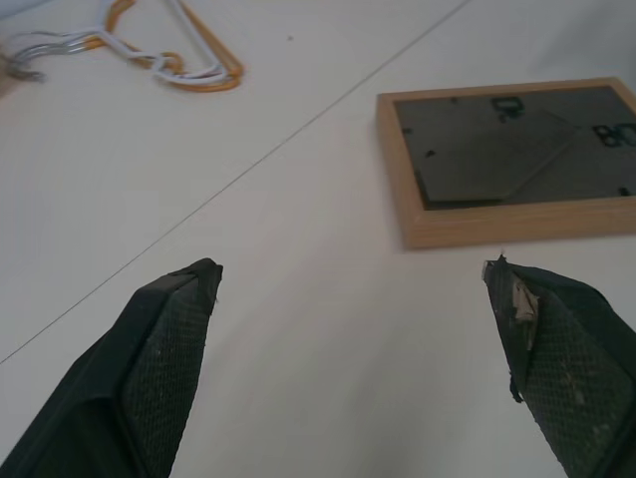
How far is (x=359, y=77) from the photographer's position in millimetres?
338

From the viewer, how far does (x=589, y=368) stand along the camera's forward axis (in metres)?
0.063

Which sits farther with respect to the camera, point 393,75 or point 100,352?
point 393,75

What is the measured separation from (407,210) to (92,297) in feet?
0.619

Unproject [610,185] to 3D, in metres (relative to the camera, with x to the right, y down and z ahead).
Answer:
(0.165, -0.030, 0.218)

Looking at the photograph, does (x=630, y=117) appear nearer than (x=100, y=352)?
No

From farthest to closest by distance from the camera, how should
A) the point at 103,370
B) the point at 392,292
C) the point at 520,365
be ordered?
the point at 392,292 > the point at 520,365 > the point at 103,370

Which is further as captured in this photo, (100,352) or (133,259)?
(133,259)

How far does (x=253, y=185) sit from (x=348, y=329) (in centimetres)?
12.8

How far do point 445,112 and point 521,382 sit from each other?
22.1 cm

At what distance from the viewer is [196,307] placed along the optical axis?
8.8 centimetres

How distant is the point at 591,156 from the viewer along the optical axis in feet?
0.758

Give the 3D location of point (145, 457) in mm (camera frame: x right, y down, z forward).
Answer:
(-28, 35, 62)

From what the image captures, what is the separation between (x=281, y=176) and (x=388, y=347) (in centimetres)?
14.6

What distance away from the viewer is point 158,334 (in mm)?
67

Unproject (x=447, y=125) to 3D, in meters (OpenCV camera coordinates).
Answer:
(0.085, -0.075, 0.259)

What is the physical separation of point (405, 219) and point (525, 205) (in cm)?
6.5

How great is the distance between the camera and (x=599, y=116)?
0.251m

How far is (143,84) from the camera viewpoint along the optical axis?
0.350 meters

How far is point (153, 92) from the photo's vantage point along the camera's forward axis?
0.344 m

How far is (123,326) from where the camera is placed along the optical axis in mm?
66

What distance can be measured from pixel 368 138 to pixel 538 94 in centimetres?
12.0

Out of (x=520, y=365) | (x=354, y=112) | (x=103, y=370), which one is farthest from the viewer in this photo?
(x=354, y=112)
